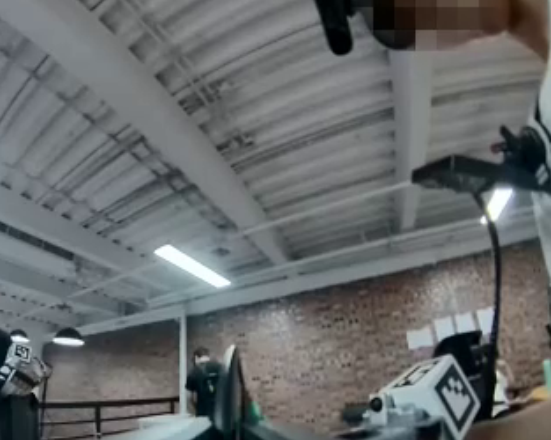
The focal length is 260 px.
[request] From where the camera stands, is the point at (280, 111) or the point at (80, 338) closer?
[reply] The point at (280, 111).
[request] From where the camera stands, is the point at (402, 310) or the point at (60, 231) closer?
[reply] The point at (60, 231).
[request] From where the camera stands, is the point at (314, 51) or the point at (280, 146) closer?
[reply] The point at (314, 51).
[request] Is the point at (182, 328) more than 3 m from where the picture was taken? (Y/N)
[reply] Y.
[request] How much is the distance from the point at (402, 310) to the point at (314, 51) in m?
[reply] Around 3.07 m.
